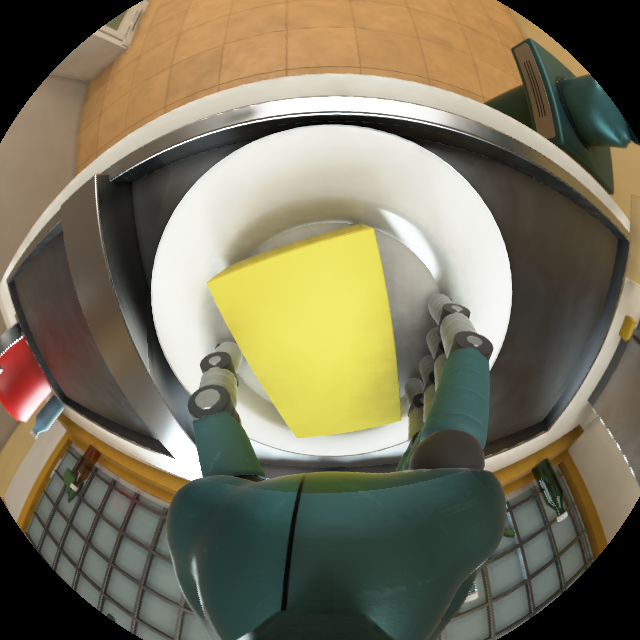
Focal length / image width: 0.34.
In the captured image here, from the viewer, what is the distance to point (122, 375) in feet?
0.447

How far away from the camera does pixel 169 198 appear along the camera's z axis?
10.5cm

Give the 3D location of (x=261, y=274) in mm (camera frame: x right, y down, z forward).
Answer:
(-26, -20, 93)

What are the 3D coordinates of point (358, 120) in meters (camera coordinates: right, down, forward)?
(0.019, -0.097, 0.075)

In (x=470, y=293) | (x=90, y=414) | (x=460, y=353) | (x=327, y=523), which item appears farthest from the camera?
(x=90, y=414)

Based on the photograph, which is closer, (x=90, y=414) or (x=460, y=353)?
(x=460, y=353)

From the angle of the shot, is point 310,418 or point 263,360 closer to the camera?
point 263,360

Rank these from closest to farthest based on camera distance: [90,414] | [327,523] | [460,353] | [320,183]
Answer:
[327,523], [460,353], [320,183], [90,414]

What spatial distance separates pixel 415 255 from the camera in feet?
0.378

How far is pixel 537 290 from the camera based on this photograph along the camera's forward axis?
0.123 m

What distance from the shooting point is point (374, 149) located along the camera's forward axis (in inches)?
3.17

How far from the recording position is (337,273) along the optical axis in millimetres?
92

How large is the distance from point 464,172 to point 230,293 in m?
0.152

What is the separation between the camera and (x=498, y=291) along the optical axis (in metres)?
0.110

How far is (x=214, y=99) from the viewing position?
0.266 feet

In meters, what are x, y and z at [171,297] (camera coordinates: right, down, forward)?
(-0.097, -0.015, 0.120)

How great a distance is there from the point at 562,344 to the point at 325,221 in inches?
11.96

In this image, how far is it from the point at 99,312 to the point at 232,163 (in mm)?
145

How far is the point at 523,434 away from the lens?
0.723 feet

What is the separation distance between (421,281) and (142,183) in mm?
202

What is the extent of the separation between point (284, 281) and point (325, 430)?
11.1 cm

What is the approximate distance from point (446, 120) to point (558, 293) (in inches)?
7.55

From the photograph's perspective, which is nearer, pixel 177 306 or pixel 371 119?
pixel 371 119
